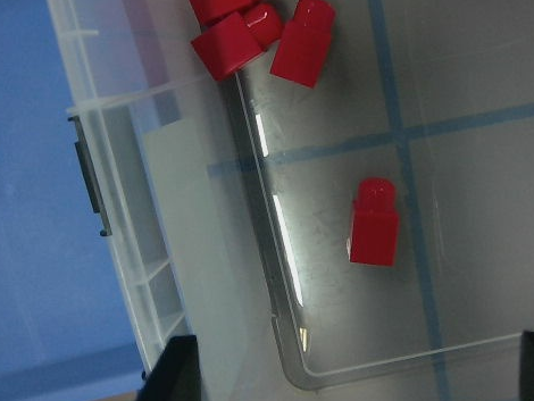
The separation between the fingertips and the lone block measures 20.3 centimetres.
